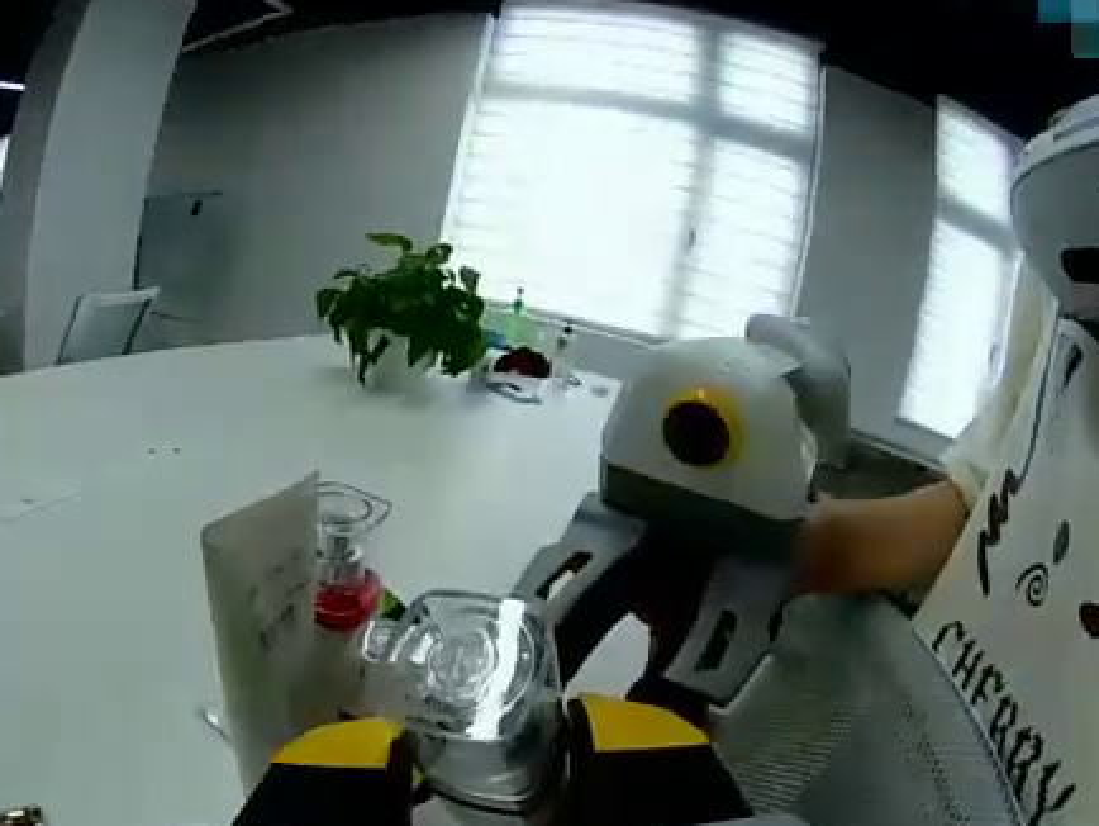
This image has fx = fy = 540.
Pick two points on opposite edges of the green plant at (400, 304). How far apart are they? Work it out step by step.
Physical span: about 35.1 cm
Edges: (317, 311), (479, 298)
Span in the image = sqrt((479 - 317)^2 + (311 - 298)^2) = 163 px
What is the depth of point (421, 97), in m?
2.33
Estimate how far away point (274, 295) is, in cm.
279.3
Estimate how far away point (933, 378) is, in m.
1.89
